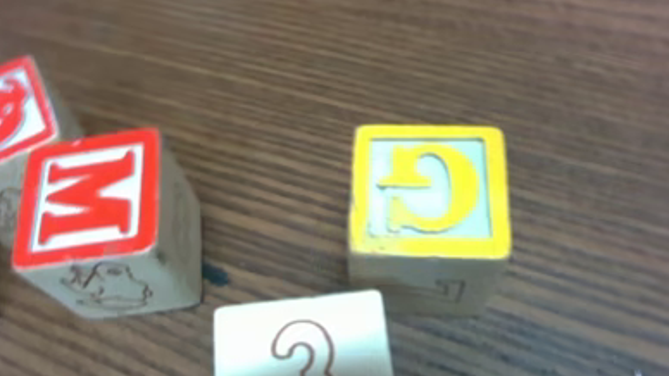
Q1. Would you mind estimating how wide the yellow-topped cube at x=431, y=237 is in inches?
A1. roughly 1.1 inches

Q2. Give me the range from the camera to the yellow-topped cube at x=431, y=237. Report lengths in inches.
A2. roughly 4.0 inches

